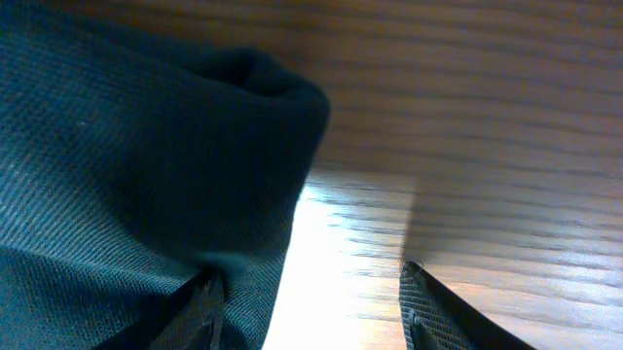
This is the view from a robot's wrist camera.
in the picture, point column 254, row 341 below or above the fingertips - below
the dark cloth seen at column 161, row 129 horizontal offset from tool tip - left 0.032 metres
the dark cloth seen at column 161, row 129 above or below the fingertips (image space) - above
